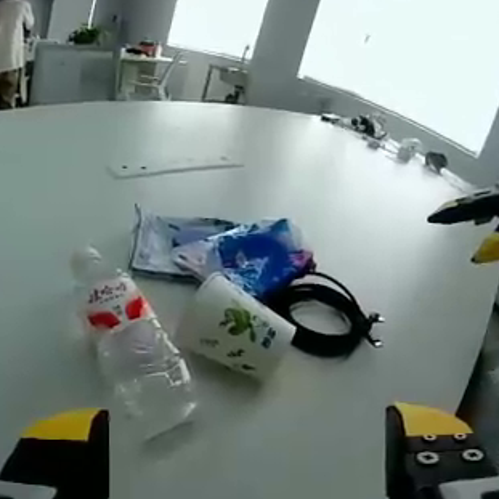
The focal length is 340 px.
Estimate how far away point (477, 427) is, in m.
0.262
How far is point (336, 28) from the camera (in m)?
2.360
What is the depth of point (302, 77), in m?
2.736
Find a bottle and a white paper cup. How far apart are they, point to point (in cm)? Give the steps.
Bottle: pixel (143, 366), depth ≈ 21.9 cm
White paper cup: pixel (235, 331), depth ≈ 25.0 cm
Gap across the image ≈ 6.6 cm
Depth gap = 25.0 - 21.9 = 3.1 cm
Distance = sqrt(gap across the image^2 + depth gap^2) = sqrt(6.6^2 + 3.1^2) = 7.3 cm
